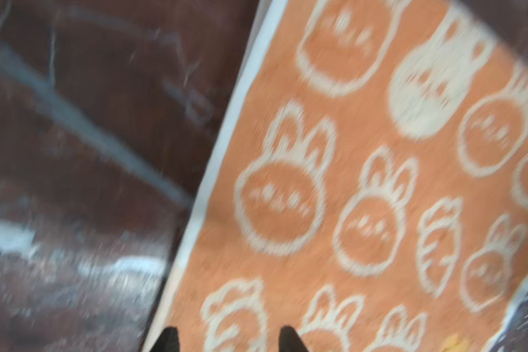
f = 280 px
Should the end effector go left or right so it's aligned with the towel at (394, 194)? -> Right
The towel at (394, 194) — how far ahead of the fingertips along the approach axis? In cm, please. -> 7.8 cm
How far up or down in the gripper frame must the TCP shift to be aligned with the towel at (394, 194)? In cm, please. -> Up 1.1 cm
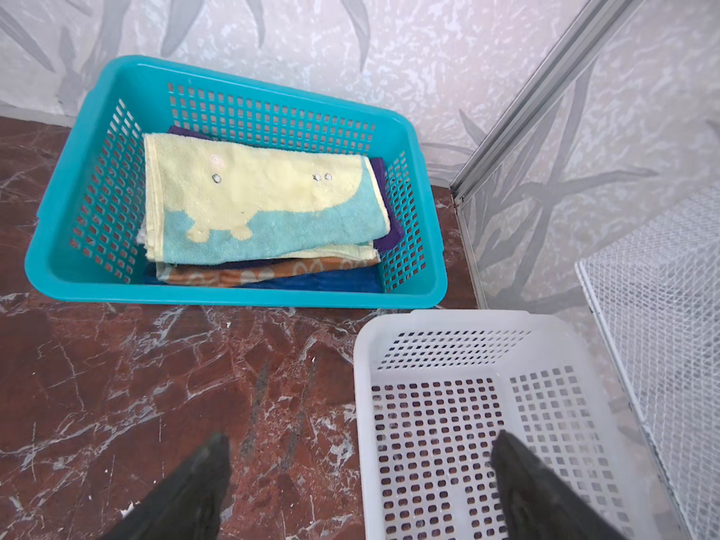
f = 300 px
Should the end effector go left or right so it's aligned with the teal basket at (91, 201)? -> Left
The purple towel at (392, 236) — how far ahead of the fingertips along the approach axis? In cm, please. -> 29.9 cm
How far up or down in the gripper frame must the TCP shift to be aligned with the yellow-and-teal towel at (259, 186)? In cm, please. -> Up 1.1 cm
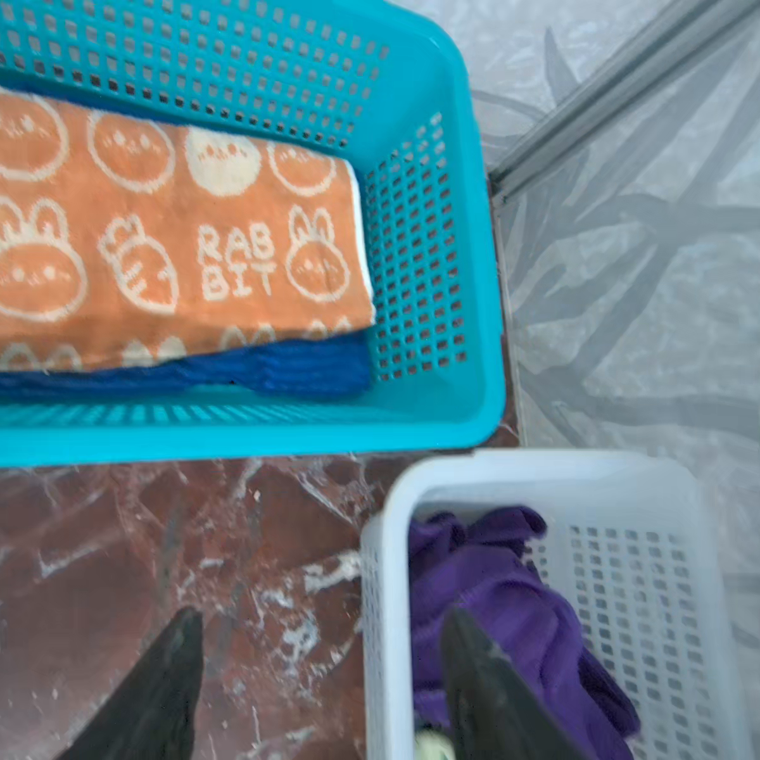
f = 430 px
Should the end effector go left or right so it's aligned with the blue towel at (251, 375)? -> Left
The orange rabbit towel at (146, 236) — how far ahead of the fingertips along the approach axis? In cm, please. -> 21.6 cm
